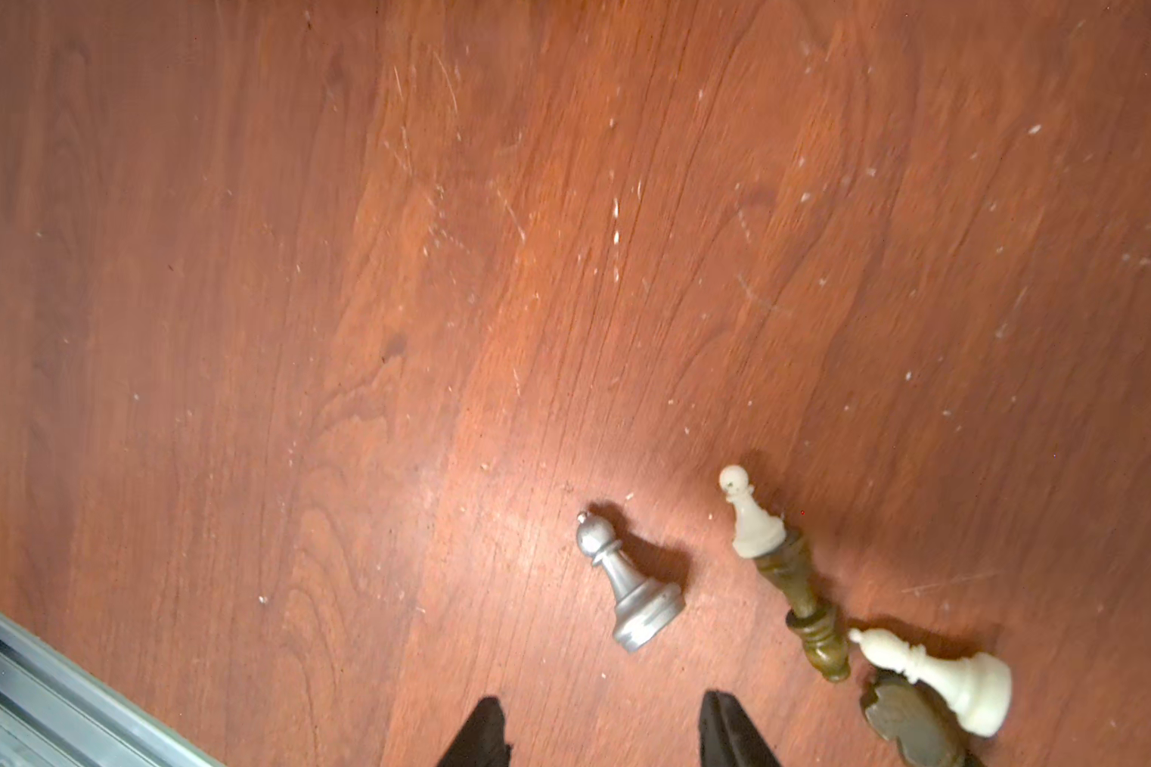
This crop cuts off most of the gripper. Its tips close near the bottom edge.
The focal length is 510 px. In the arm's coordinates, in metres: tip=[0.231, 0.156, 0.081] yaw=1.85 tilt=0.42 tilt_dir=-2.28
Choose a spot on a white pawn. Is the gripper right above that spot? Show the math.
White pawn: pixel (758, 538)
Spot straight below the gripper: (667, 590)
Gap right in the image ≈ 0.026 m
Gap up in the image ≈ 0.019 m
Image right, in the arm's axes = (cos(yaw), sin(yaw)) = (cos(1.85), sin(1.85)) = (-0.276, 0.961)
Image up, in the arm's axes = (-sin(yaw), cos(yaw)) = (-0.961, -0.276)
Move = gap right × image right + gap up × image up = 0.026 × (-0.276, 0.961) + 0.019 × (-0.961, -0.276) = (-0.025, 0.020) m
Target = tip + move = (0.231, 0.156) + (-0.025, 0.020) = (0.206, 0.176) m
Length of the move = √((-0.025)² + 0.020²) = 0.032 m
Lined up (within 0.02 m)? 0.032 ≥ 0.02, so no
